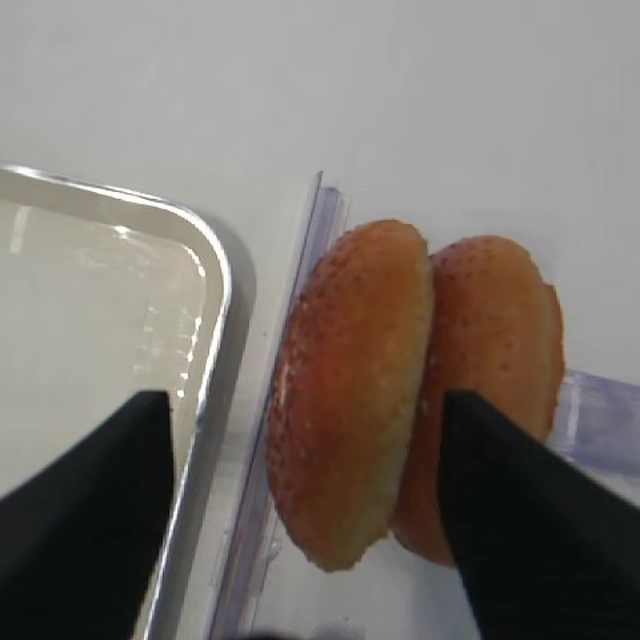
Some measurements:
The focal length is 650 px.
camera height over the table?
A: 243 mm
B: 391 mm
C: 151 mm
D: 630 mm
A: 243 mm
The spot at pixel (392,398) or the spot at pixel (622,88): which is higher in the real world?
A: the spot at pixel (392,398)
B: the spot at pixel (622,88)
A: the spot at pixel (392,398)
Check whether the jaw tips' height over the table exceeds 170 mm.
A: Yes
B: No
B: No
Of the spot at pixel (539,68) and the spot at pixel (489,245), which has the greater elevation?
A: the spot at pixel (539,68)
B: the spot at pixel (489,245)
B: the spot at pixel (489,245)
